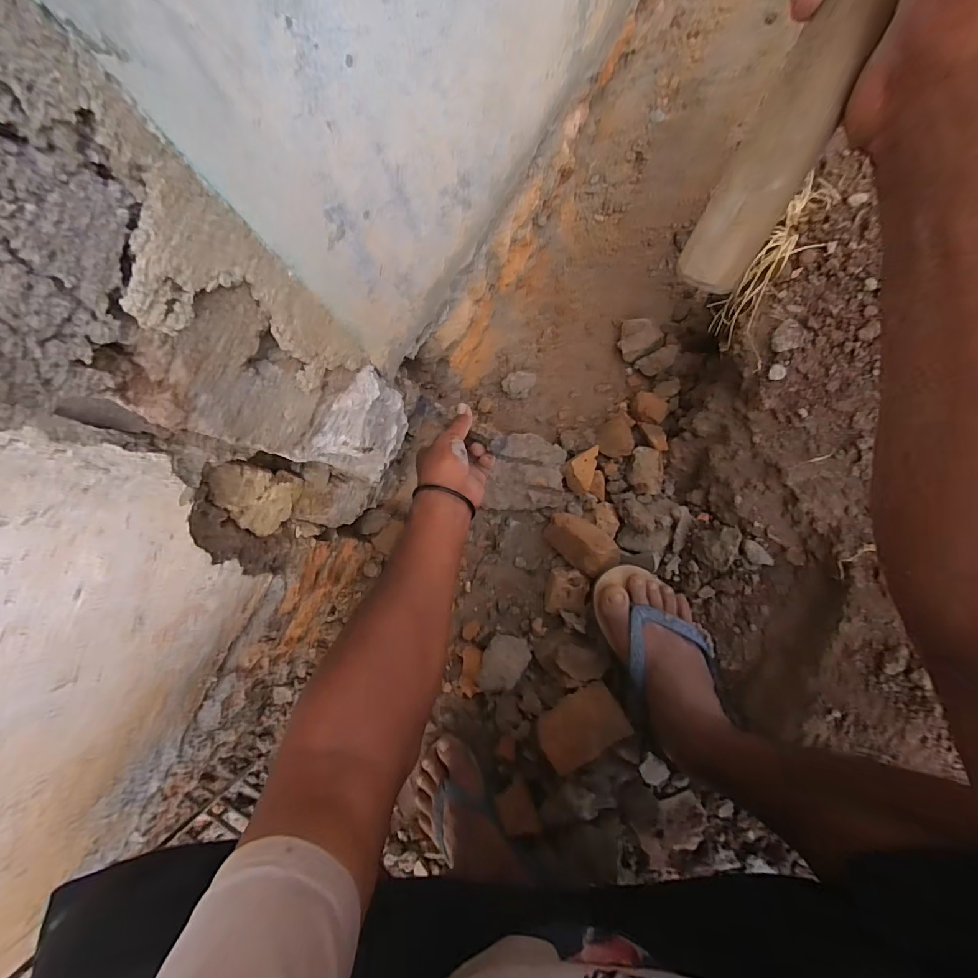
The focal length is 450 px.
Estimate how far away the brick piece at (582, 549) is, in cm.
64.6
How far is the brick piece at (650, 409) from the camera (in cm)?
66.5
